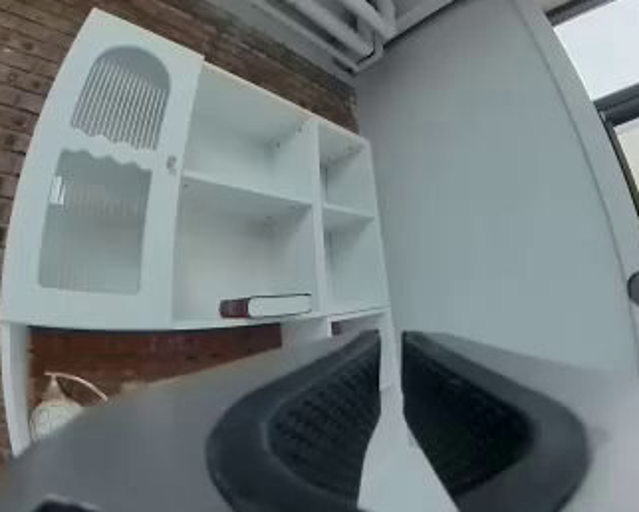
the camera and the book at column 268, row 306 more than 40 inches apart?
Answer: no
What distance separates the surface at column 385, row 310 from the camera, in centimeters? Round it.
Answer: 105
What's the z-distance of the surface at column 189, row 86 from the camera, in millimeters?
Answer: 655
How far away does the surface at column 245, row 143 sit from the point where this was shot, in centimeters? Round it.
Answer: 105
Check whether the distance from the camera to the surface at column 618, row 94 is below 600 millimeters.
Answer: no
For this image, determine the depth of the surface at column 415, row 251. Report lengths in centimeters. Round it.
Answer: 135
